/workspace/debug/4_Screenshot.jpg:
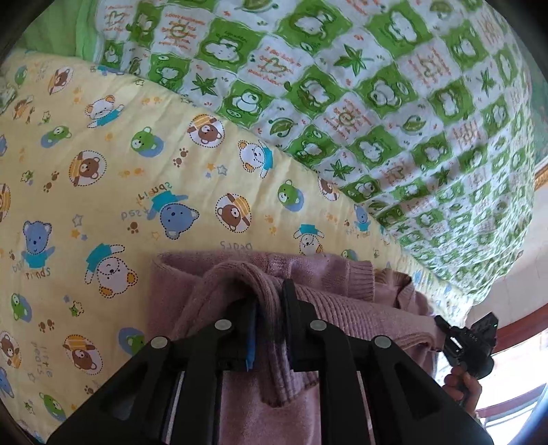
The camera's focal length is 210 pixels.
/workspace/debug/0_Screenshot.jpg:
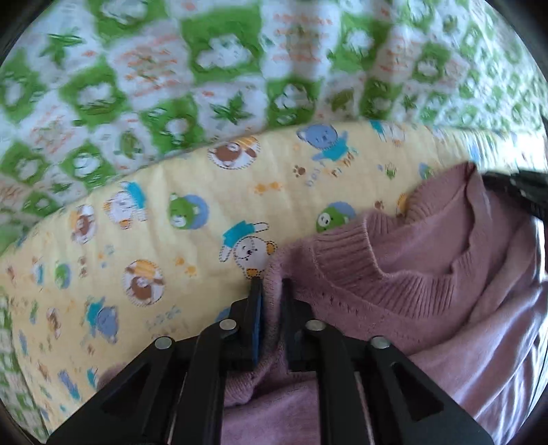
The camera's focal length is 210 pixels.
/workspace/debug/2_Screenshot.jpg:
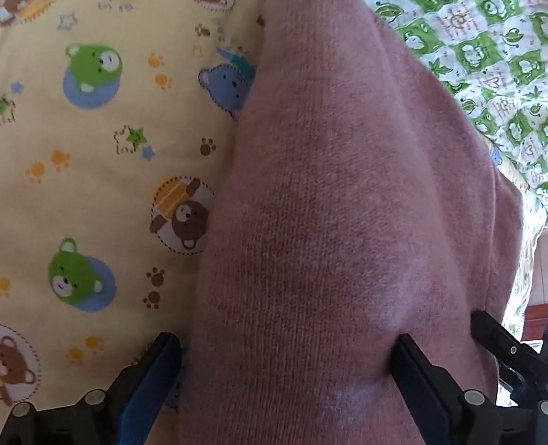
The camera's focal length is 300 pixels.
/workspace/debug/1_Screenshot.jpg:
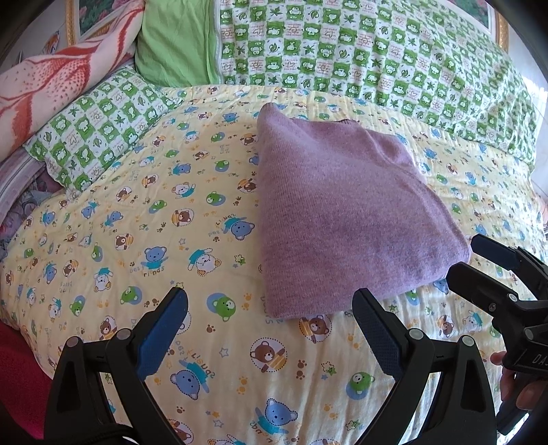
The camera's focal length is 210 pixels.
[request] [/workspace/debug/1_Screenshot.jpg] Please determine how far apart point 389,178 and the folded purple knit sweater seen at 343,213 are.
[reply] Around 4.1 in
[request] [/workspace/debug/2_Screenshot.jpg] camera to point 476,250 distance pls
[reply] Around 6.1 in
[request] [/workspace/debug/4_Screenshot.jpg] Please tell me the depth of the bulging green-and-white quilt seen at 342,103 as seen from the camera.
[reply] Around 6.2 in
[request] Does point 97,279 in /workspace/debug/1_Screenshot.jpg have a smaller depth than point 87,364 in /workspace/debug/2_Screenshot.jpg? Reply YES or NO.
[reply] NO
